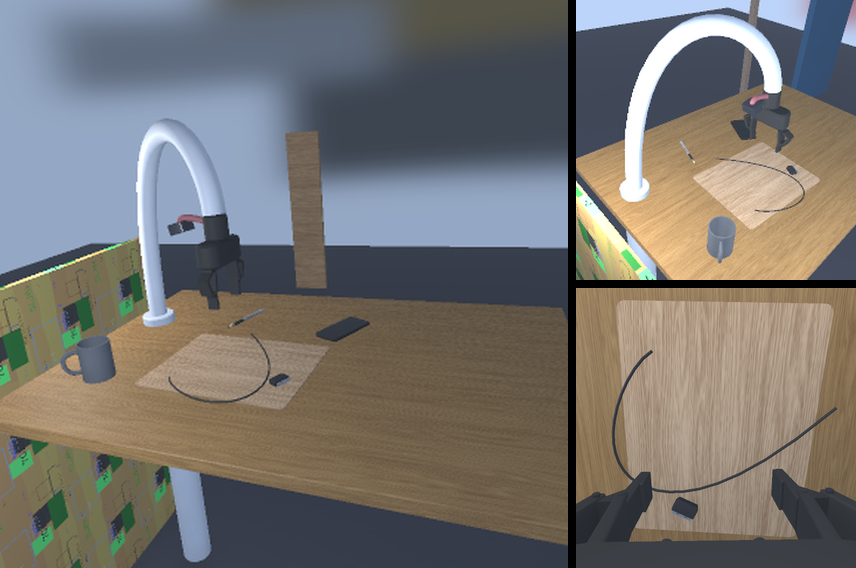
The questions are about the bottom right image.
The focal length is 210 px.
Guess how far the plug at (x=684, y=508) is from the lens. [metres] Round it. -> 0.33 metres or so.
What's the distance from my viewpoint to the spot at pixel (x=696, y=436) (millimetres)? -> 313 millimetres.
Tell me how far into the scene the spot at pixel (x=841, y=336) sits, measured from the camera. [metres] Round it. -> The camera is 0.28 metres from the spot at pixel (x=841, y=336).
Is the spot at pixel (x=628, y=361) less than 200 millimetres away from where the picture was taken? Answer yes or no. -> No.
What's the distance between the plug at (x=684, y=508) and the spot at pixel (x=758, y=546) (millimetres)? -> Roughly 288 millimetres in a straight line.
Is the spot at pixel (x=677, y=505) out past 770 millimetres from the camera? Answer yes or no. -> No.
